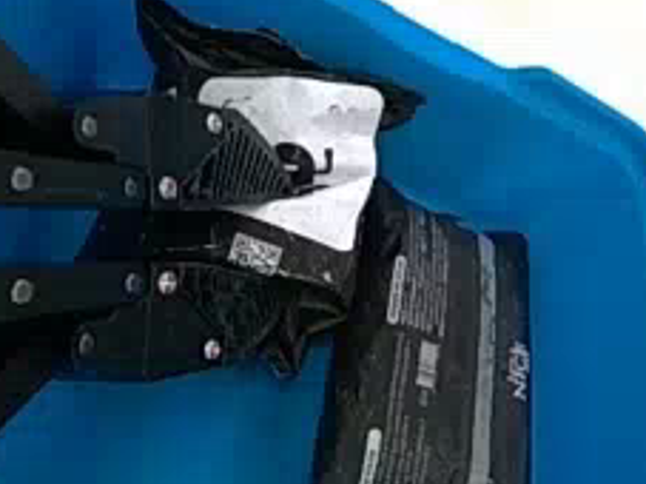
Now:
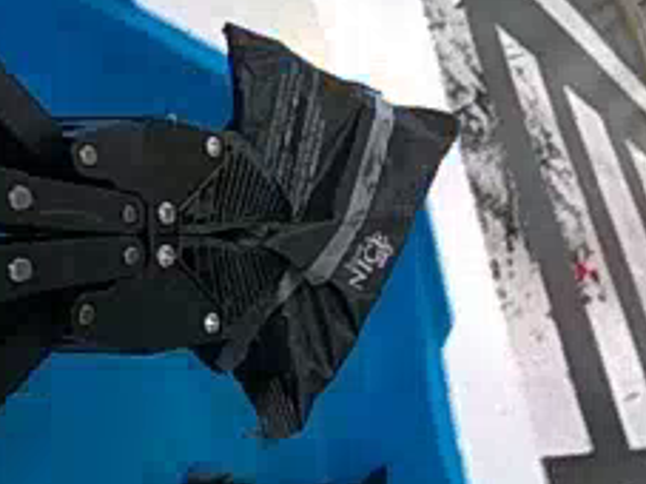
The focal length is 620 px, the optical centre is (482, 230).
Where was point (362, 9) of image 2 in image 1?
out of view
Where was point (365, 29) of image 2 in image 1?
[599, 9]
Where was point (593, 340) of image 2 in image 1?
out of view
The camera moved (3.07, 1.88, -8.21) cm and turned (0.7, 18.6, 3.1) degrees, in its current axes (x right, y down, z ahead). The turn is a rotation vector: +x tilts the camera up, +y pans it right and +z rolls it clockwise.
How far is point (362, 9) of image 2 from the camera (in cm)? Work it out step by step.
Match in image 1: out of view, so can't triangulate
Depth by eye ≈ 55.0 cm
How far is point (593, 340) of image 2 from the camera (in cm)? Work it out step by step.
Match in image 1: out of view, so can't triangulate
Depth by eye ≈ 250.5 cm
